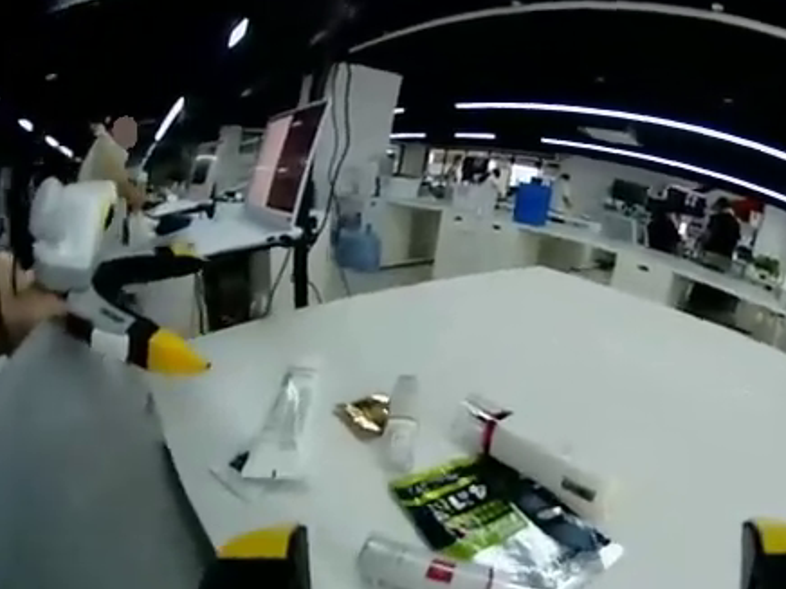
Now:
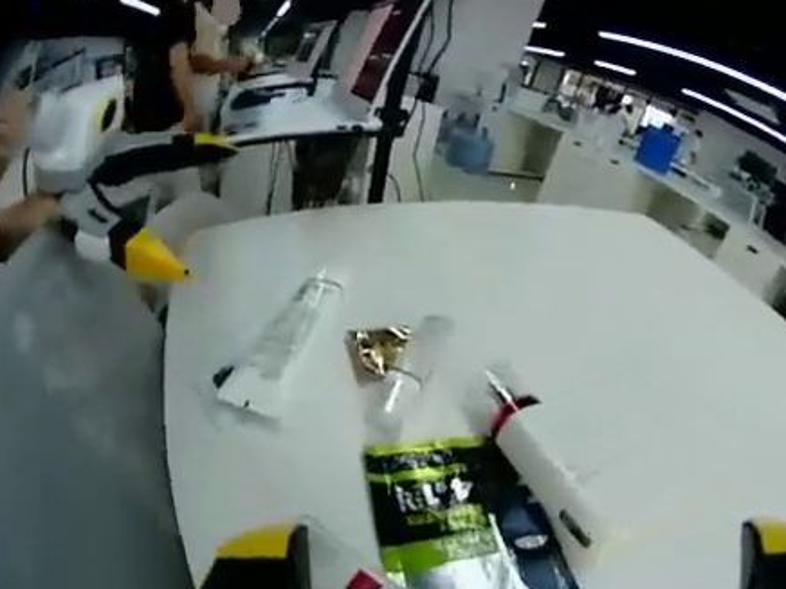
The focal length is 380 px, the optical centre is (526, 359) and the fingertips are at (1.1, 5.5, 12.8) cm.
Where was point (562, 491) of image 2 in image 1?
[556, 466]
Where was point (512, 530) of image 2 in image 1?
[531, 508]
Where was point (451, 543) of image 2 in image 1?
[488, 530]
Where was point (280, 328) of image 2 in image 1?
[279, 411]
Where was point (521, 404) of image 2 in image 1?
[500, 417]
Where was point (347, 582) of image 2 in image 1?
[424, 572]
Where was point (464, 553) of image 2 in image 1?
[501, 535]
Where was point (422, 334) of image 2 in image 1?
[401, 391]
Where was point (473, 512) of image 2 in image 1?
[495, 504]
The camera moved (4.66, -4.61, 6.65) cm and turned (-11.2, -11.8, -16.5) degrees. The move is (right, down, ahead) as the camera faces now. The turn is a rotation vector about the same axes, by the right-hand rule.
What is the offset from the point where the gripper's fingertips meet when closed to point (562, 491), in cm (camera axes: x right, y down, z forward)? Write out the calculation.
In image 1: (556, 466)
Lens distortion: small
Without the rotation = (556, 466) rotated by (11.2, 11.8, 16.5) degrees = (612, 407)
Parallax in y = 407 - 491 = -84 px
Pixels from centre = 407 - 359 = 48 px
Depth = (focal length * move down - pixels from centre * move ahead) / parallax = (380 * (-4.61) - 48 * 6.65) / (-84) = (-1751.8 - 319.2) / (-84) = -2071 / (-84) = 24.7 cm
Right of the camera ≈ 2.4 cm
Down from the camera ≈ 9.0 cm
Offset = (right, down, depth) - fingertips = (2.4, 9.0, 24.7) - (1.1, 5.5, 12.8) = (1.3, 3.5, 11.9) cm
Is that point where the fingertips would close? no
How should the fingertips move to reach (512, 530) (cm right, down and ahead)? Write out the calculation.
In image 1: (531, 508)
Lens distortion: small
Without the rotation = (531, 508) rotated by (11.2, 11.8, 16.5) degrees = (576, 436)
Parallax in y = 436 - 530 = -94 px
Pixels from centre = 436 - 359 = 77 px
Depth = (focal length * move down - pixels from centre * move ahead) / parallax = (380 * (-4.61) - 77 * 6.65) / (-94) = (-1751.8 - 512.05) / (-94) = -2263.85 / (-94) = 24.1 cm
Right of the camera ≈ -0.9 cm
Down from the camera ≈ 11.7 cm
Offset = (right, down, depth) - fingertips = (-0.9, 11.7, 24.1) - (1.1, 5.5, 12.8) = (-2.0, 6.2, 11.3) cm
Is that point where the fingertips would close? no
